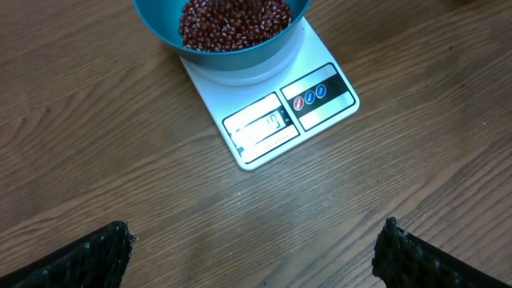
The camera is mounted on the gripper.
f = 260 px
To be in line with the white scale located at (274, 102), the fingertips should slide 2 cm to the right.
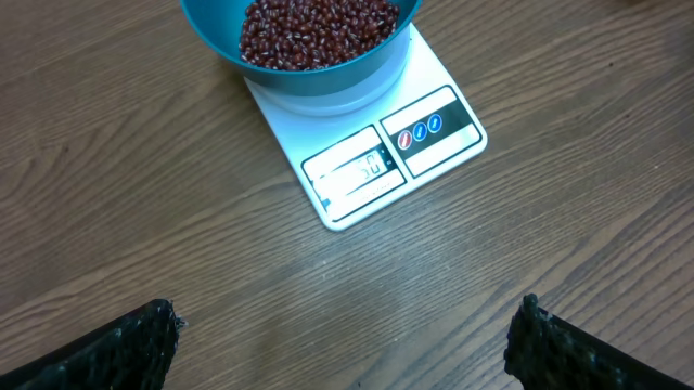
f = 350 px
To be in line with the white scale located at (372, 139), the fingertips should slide 2 cm to the right.
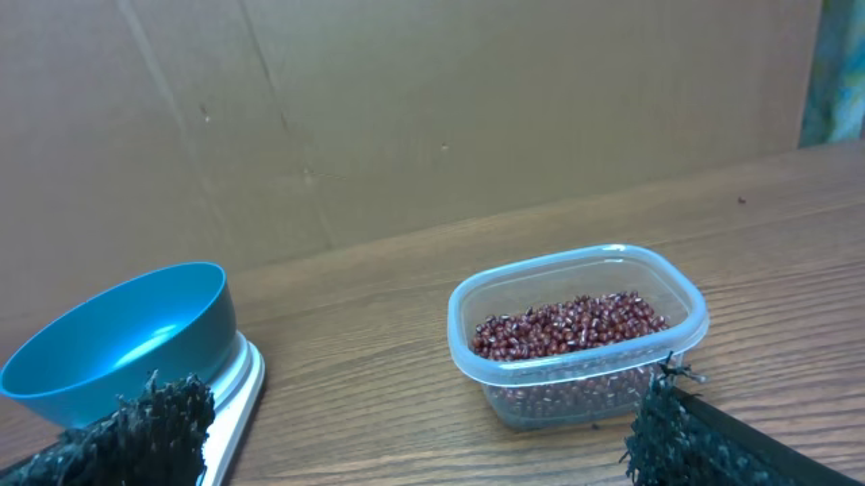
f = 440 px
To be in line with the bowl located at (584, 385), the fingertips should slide 9 cm to the right.
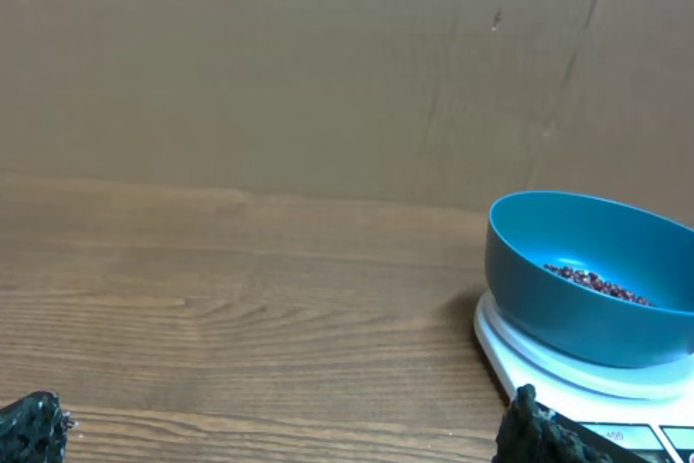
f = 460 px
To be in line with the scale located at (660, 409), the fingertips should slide 24 cm to the right.
